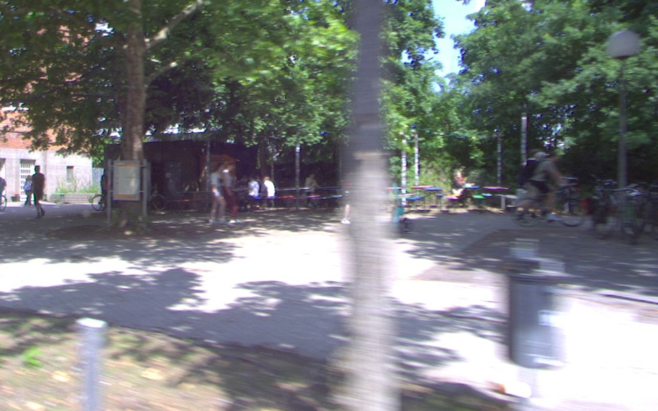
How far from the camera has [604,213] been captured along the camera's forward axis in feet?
40.2

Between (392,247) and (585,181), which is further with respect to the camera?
(585,181)

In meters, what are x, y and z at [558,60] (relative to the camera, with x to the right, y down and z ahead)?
(7.95, -4.91, 20.62)

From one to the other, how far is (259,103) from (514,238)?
294 inches

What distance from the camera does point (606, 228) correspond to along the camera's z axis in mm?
14592

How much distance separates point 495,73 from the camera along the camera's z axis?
85.1ft

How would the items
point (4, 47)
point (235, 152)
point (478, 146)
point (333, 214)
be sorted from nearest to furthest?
point (4, 47) → point (333, 214) → point (478, 146) → point (235, 152)

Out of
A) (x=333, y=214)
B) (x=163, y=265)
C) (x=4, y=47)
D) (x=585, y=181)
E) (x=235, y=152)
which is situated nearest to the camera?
(x=163, y=265)

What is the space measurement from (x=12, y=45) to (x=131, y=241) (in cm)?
420

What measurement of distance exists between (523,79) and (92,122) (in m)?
17.5

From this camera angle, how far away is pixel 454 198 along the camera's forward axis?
22.1 metres

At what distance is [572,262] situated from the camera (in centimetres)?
911

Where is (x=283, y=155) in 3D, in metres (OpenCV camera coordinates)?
(-2.43, -2.57, 29.37)

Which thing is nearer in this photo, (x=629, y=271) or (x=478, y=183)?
(x=629, y=271)

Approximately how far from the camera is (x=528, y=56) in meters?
24.2

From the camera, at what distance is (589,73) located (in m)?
19.2

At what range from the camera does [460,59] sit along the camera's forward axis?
104 ft

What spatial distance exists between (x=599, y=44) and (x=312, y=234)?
545 inches

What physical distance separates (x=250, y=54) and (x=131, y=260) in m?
3.93

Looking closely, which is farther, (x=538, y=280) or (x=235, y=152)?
(x=235, y=152)

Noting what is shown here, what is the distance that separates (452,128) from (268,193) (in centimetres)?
1119

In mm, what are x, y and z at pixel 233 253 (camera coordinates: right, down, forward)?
(-1643, 797, 9504)

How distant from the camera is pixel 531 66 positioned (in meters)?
21.4
